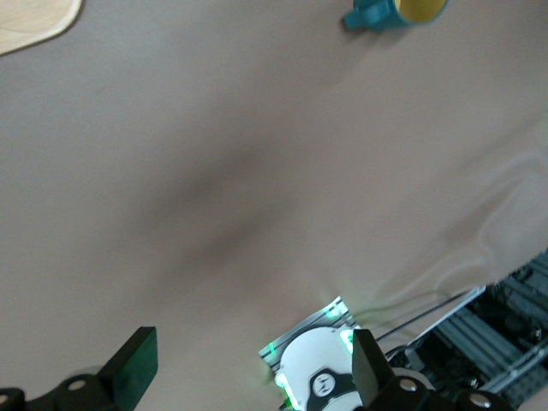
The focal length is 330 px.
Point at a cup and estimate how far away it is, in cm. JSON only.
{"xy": [373, 14], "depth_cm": 39.3}
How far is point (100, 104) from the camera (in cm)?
40.9
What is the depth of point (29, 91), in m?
0.384
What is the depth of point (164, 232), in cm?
49.7
